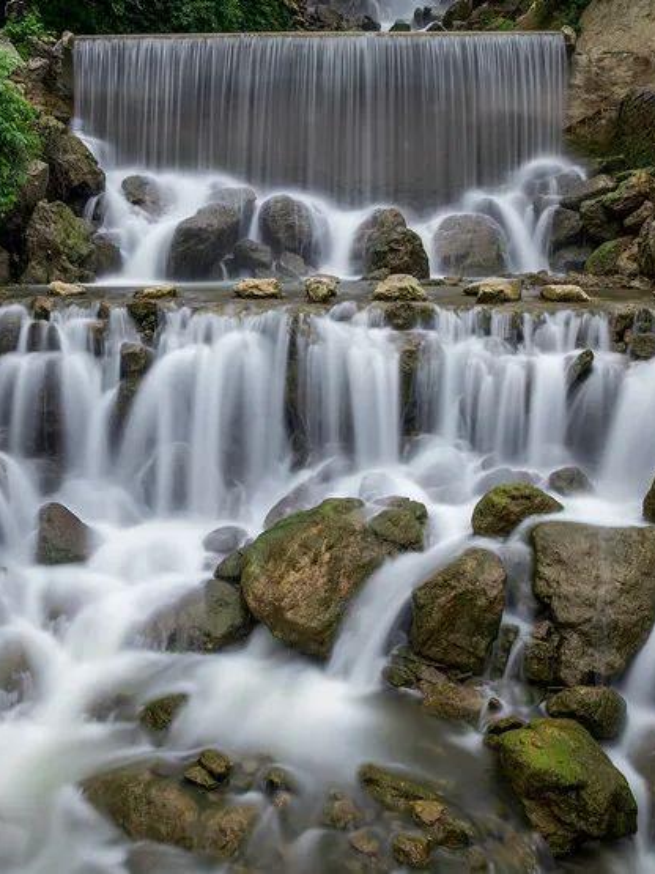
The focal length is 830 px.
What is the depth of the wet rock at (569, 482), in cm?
718.0
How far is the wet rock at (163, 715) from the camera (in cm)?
556.2
